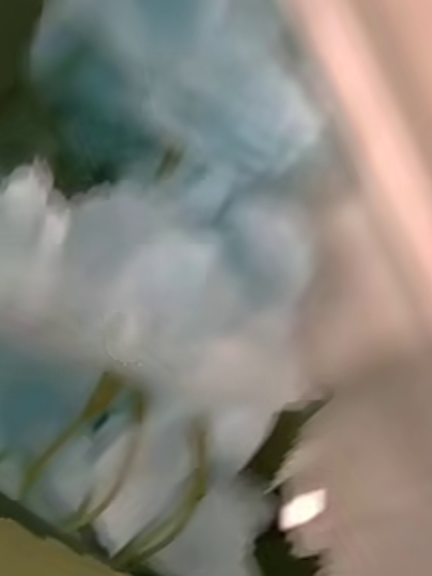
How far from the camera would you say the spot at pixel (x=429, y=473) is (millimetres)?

278 millimetres

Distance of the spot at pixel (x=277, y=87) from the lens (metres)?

0.222 metres

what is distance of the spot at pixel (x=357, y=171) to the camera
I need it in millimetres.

247 millimetres

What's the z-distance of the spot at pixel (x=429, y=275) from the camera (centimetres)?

25.4 centimetres

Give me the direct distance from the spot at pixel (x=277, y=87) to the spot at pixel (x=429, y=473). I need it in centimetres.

14.6 centimetres

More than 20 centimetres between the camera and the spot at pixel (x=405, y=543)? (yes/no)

Yes

